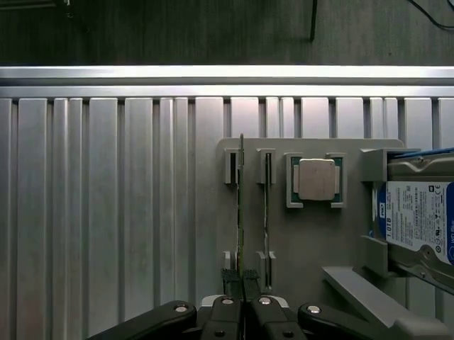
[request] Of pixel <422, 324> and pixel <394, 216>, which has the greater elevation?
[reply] pixel <422, 324>
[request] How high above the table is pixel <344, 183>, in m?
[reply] 0.020
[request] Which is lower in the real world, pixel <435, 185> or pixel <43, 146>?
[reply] pixel <43, 146>
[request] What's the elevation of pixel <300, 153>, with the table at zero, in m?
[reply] 0.017
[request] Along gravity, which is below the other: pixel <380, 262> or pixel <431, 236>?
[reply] pixel <380, 262>
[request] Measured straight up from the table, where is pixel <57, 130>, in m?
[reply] 0.000
